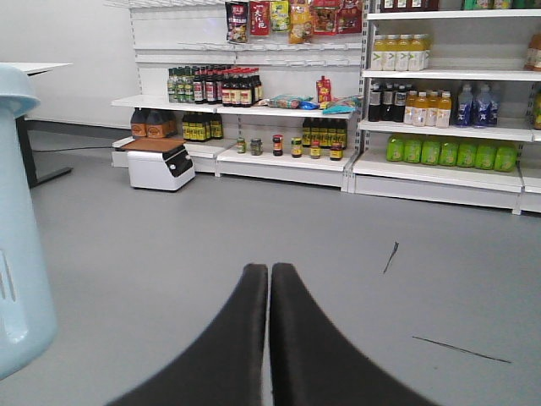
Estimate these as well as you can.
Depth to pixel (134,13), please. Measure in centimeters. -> 320.3 cm
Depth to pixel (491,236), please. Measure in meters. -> 2.062 m
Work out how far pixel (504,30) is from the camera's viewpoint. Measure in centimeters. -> 232.8 cm
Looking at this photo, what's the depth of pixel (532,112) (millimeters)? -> 2348 mm
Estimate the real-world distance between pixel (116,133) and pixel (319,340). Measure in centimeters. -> 407.6 cm
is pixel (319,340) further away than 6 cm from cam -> yes
